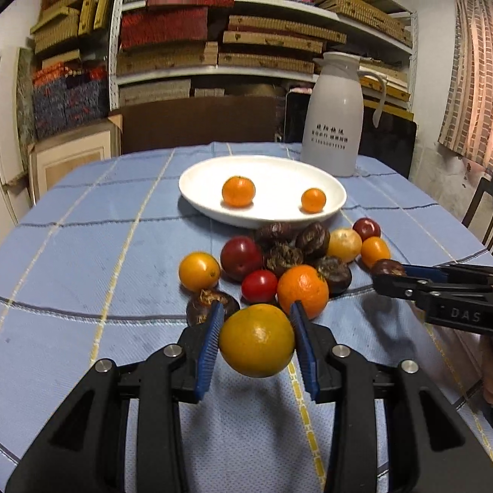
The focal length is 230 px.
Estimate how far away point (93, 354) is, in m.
0.14
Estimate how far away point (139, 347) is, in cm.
15.7
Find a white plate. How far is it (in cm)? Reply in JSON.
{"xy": [281, 180], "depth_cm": 41.9}
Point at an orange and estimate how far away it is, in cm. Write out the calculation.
Pixel: (302, 283)
Edges: (277, 285), (328, 296)
Size in the image = √((328 - 277)² + (296 - 285)²) = 52 px
Actual size ≈ 4.2 cm
Depth = focal length × actual size / size in the image = 230 × 4.2 / 52 = 18.6 cm
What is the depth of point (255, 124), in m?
1.12
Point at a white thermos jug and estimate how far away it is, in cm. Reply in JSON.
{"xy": [334, 118], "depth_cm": 42.1}
